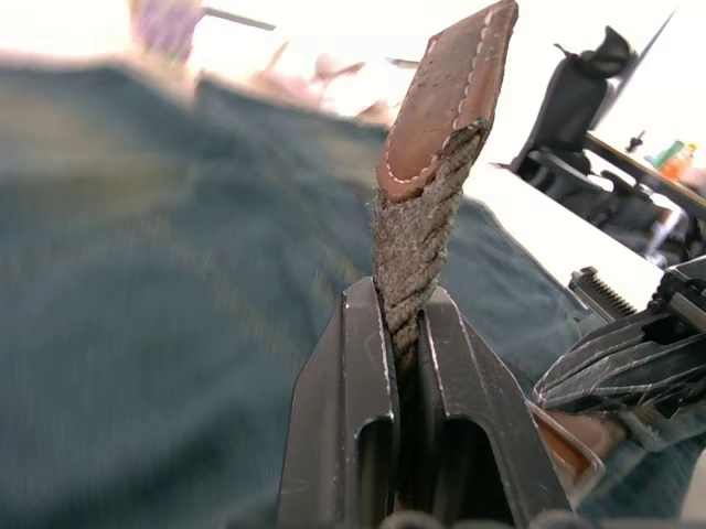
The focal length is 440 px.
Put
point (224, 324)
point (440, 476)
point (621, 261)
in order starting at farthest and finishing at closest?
point (621, 261)
point (224, 324)
point (440, 476)

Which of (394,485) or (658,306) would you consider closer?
(394,485)

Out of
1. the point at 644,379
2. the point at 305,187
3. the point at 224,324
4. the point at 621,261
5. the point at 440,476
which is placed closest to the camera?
the point at 440,476

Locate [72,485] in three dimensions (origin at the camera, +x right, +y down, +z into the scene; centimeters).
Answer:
(-8.9, 7.0, 13.7)

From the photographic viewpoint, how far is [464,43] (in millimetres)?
83

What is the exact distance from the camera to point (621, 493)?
224 mm

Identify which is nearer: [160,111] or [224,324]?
[224,324]

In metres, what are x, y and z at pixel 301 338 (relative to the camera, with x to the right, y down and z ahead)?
(-0.027, 0.039, 0.229)

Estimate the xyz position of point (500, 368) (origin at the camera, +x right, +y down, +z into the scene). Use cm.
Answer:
(2.3, 1.6, 6.8)

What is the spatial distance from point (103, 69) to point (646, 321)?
439mm

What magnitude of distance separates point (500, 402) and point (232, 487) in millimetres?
129

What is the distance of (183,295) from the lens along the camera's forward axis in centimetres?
22.0

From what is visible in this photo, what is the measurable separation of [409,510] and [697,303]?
0.583 ft

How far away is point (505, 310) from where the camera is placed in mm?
347

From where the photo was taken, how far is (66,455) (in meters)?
0.14

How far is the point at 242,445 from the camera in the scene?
0.17 metres

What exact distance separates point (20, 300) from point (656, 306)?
0.28m

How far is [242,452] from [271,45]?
52.9 centimetres

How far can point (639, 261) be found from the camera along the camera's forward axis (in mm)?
642

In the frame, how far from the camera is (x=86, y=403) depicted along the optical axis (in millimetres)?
158

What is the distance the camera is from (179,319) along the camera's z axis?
0.679 feet

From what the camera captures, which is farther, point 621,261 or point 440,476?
point 621,261

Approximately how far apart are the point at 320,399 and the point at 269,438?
130 mm
